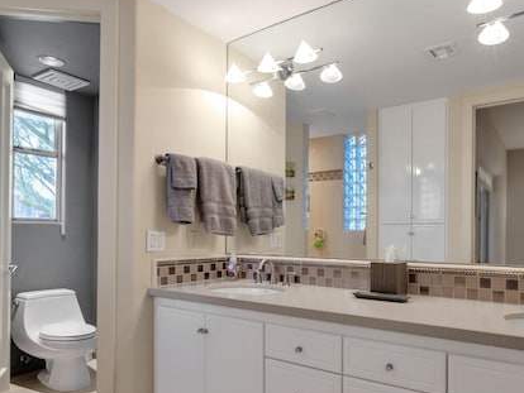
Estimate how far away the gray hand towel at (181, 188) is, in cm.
191.4
